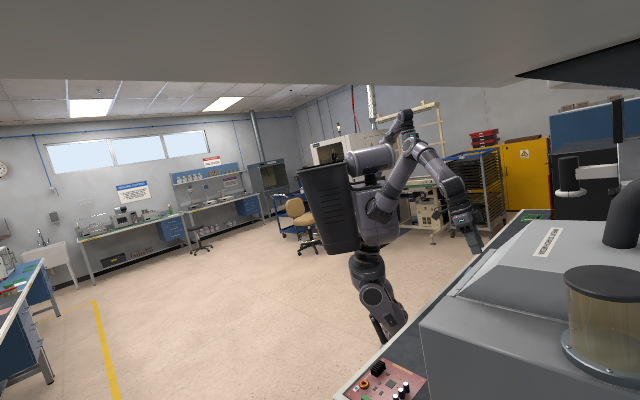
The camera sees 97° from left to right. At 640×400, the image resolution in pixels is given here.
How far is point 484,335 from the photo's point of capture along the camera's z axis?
44.2 centimetres

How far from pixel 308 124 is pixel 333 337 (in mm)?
7142

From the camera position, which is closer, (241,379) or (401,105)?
(241,379)

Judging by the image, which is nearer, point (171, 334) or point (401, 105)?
point (171, 334)

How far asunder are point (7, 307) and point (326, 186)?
2.506m

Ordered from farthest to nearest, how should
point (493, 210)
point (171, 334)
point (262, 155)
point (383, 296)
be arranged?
point (262, 155), point (493, 210), point (171, 334), point (383, 296)

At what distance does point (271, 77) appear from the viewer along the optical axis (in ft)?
0.211

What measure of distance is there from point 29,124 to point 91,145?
0.921 metres

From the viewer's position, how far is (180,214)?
607.6 centimetres

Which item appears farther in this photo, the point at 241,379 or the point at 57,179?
the point at 57,179

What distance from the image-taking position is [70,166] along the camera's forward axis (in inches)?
219.40

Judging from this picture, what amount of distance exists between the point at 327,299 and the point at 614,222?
8.947ft

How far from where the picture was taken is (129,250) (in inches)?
240.81

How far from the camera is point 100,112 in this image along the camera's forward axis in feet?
17.372

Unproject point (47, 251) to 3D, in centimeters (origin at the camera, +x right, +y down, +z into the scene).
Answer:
(-464.9, 87.9, 484.8)

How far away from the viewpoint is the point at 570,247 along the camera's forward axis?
496 mm

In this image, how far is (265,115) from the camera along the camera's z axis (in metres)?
8.383

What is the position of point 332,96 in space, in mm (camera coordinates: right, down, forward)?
(335, -2771, 7609)

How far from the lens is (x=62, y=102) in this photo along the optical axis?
443.1 centimetres

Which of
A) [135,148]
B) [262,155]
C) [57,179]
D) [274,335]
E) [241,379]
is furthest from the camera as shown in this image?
[262,155]

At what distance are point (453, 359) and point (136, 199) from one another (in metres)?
7.141

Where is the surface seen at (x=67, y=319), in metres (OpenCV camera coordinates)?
(-3.418, 1.618, 3.847)

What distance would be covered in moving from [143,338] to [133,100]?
160.78 inches
